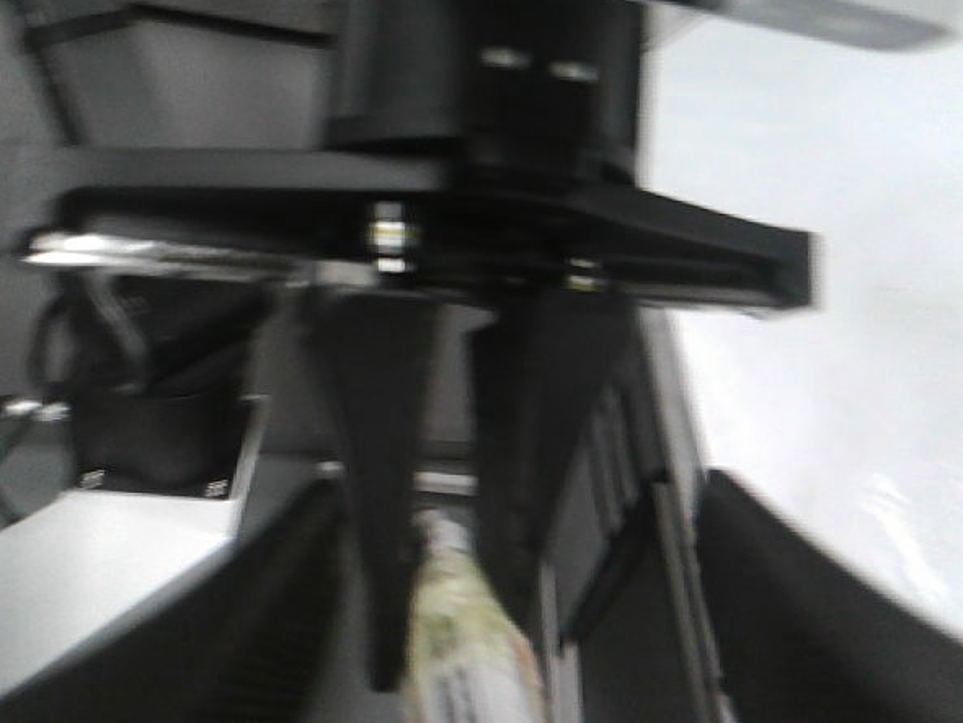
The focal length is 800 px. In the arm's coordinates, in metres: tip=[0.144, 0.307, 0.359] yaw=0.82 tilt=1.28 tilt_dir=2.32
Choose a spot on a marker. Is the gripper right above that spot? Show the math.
Marker: at (464, 643)
Going straight down, the gripper lands at: (510, 589)
Gap right in the image ~ -0.007 m
Gap up in the image ~ -0.011 m
Image right, in the arm's axes = (cos(yaw), sin(yaw)) = (cos(0.82), sin(0.82)) = (0.682, 0.731)
Image up, in the arm's axes = (-sin(yaw), cos(yaw)) = (-0.731, 0.682)
Move = gap right * image right + gap up * image up = -0.007 * (0.682, 0.731) + (-0.011) * (-0.731, 0.682) = (0.003, -0.013) m
Goal = tip + move = (0.144, 0.307) + (0.003, -0.013) = (0.147, 0.294) m
Distance to move = sqrt(0.003**2 + (-0.013)**2) = 0.013 m
Lined up (within 0.02 m)? 0.013 < 0.02, so yes
